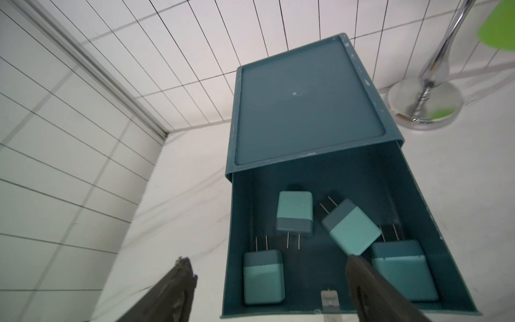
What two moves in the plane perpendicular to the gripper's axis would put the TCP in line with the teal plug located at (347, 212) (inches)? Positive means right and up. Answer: [3.8, -2.3]
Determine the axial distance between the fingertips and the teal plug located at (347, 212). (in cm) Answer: 10.0
